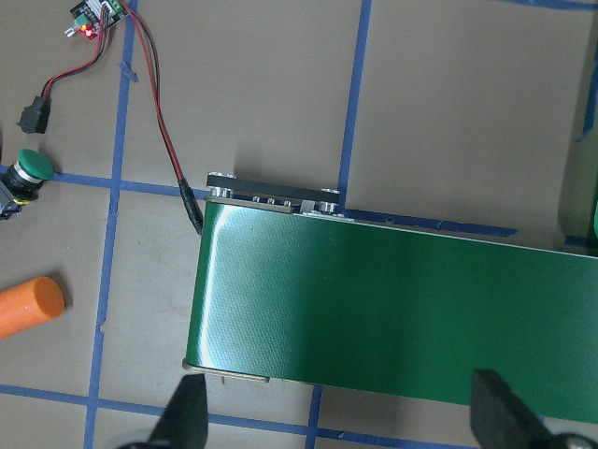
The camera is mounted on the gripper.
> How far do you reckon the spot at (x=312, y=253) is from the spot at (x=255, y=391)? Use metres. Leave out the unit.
0.186
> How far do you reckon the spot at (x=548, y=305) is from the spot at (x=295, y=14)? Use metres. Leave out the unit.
0.371
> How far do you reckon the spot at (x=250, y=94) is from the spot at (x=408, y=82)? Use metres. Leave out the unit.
0.164
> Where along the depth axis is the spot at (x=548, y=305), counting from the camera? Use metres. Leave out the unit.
0.383
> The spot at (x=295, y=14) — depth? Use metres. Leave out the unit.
0.447
